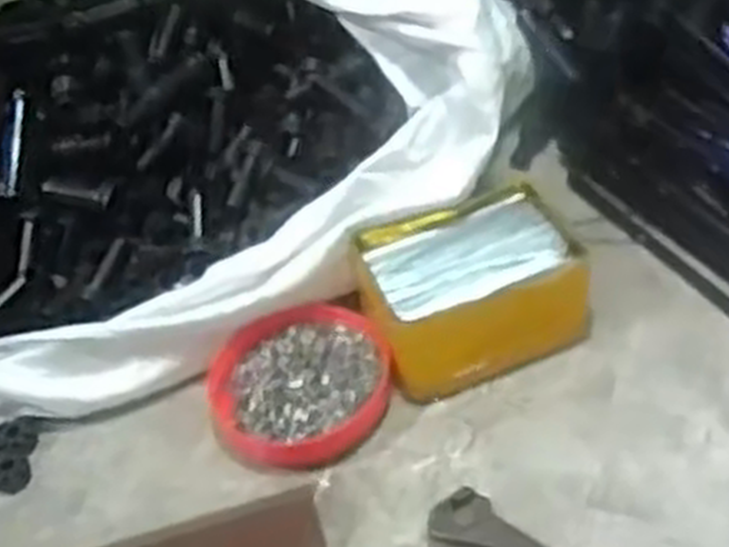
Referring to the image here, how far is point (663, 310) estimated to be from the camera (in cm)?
61.0

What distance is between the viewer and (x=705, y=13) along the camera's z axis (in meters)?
0.71

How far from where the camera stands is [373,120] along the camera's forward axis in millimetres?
619

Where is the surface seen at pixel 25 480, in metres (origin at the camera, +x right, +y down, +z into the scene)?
(-0.168, 0.101, 0.601)

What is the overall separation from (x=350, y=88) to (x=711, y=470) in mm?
279

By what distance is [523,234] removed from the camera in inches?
23.86

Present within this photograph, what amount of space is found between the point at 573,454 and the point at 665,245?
0.15 m

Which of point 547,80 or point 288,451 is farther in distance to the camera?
point 547,80

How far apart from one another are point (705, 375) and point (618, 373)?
4.4 cm

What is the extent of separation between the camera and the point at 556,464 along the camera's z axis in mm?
548

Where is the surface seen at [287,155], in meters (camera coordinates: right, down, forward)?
(-0.041, -0.066, 0.625)

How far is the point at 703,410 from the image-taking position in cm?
55.8

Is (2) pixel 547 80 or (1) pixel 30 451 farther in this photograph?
(2) pixel 547 80

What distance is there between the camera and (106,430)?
0.62m

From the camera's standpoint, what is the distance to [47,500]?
0.59 metres

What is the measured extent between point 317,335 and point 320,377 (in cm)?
2.4

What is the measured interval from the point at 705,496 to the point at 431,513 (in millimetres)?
126

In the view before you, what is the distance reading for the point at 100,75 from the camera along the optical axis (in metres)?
0.67

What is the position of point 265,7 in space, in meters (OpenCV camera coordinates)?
(-0.057, -0.158, 0.662)

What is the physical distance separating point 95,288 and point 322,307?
0.12 m
